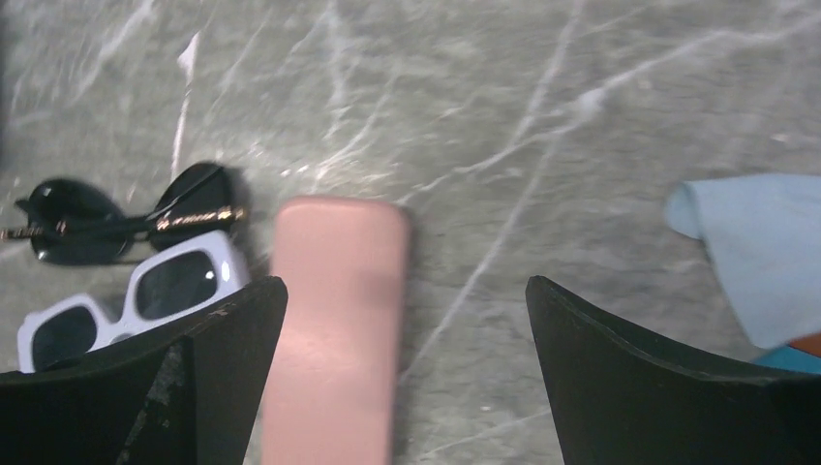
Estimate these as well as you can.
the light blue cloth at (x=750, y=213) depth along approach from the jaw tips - 2.6 in.
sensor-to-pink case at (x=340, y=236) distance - 8.5 in.
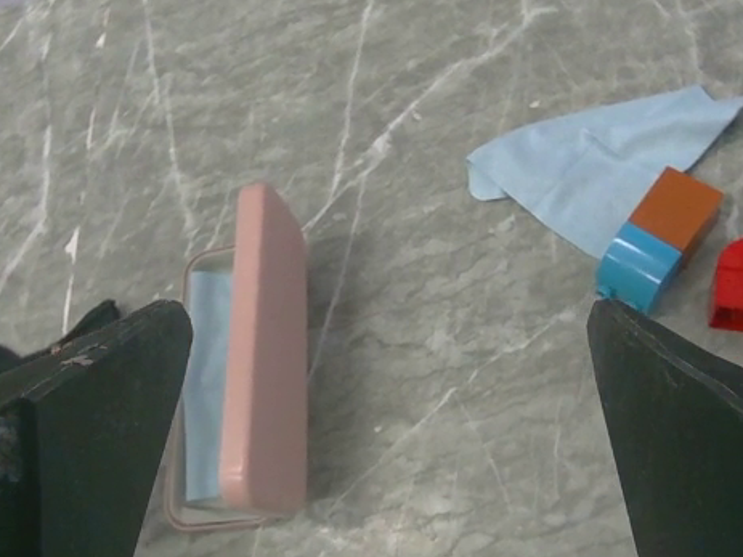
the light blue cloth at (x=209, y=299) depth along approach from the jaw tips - 6.2 in.
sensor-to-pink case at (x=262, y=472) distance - 12.2 in.
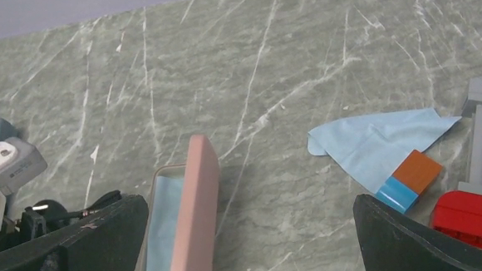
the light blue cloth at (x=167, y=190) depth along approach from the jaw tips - 6.3 in.
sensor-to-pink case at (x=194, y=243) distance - 12.5 in.
